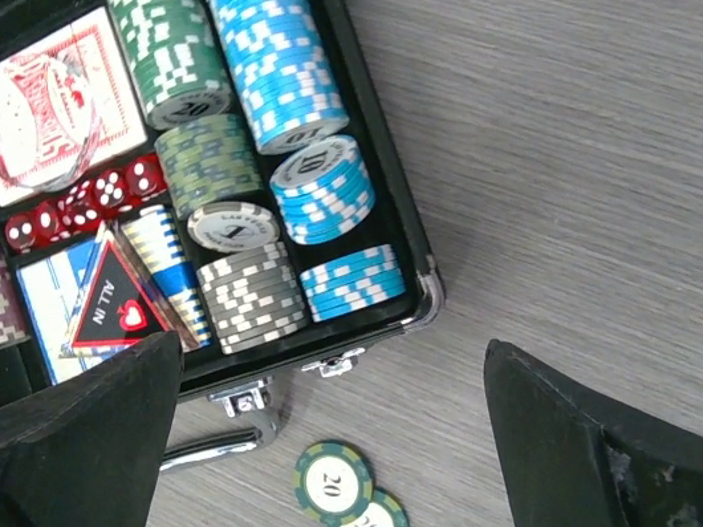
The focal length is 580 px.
How broad is the green chip at pixel (334, 489)?

Roughly 3.9 centimetres

Tell me how far into the scene the green-rimmed round poker chip at pixel (381, 523) sits, measured from the camera.

Roughly 27.0 centimetres

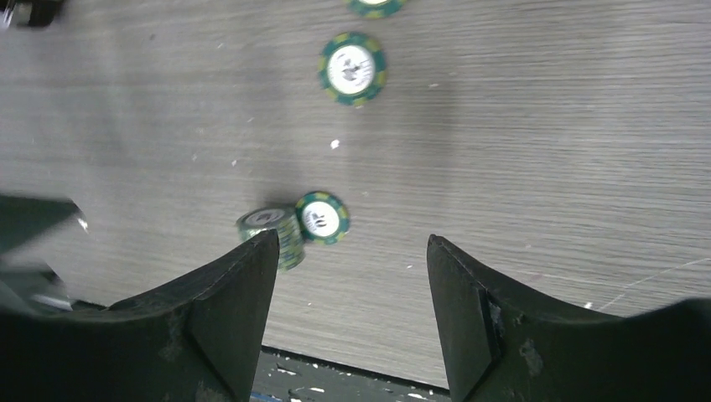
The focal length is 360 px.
How broad is the green-rimmed round poker chip at pixel (351, 60)?

Roughly 4.0 centimetres

Tell me how far into the scene the green-rimmed round poker chip at pixel (351, 60) sits, measured from the camera.

Roughly 20.6 centimetres

